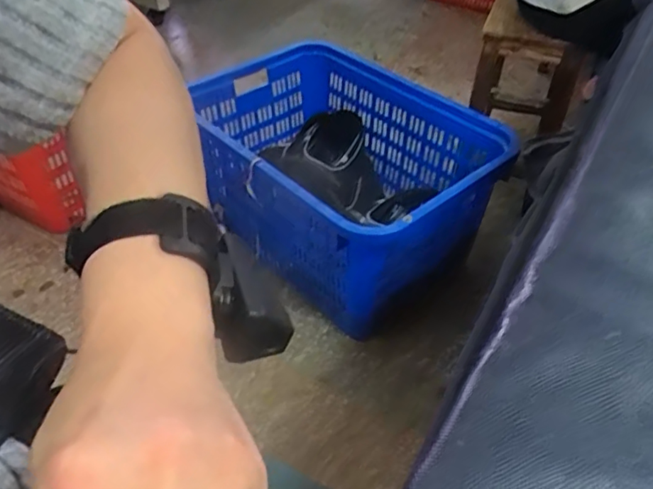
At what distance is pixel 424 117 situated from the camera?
1224mm

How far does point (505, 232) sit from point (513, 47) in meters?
0.44

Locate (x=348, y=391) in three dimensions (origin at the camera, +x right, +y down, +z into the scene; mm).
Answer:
(41, 277, 1049)

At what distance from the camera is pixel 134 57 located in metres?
0.30

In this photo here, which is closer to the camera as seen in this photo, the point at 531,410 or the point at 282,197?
the point at 531,410

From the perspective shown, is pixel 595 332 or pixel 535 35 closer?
pixel 595 332

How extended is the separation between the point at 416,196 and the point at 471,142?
21.5cm

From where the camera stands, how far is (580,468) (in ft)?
0.74

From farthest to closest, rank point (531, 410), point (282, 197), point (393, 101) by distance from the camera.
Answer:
point (393, 101) → point (282, 197) → point (531, 410)

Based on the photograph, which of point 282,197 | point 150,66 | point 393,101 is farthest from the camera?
point 393,101

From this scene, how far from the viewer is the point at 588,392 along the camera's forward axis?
0.810 ft

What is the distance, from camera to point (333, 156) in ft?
4.32

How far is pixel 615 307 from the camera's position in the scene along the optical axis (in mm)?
279

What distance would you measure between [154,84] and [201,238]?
10.3 cm

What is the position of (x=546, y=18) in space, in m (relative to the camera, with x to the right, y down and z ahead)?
(0.430, -0.441, 1.088)

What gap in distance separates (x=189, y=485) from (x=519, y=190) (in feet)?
4.28

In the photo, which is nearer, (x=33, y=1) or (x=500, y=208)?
(x=33, y=1)

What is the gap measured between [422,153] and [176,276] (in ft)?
3.63

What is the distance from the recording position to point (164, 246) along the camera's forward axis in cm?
23.7

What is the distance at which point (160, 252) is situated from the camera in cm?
23.5

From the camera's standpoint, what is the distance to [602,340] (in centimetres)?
26.3

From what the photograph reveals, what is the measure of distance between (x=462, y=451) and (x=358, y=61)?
120.5 centimetres

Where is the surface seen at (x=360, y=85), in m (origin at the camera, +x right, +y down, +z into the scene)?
(0.081, -0.383, 1.338)
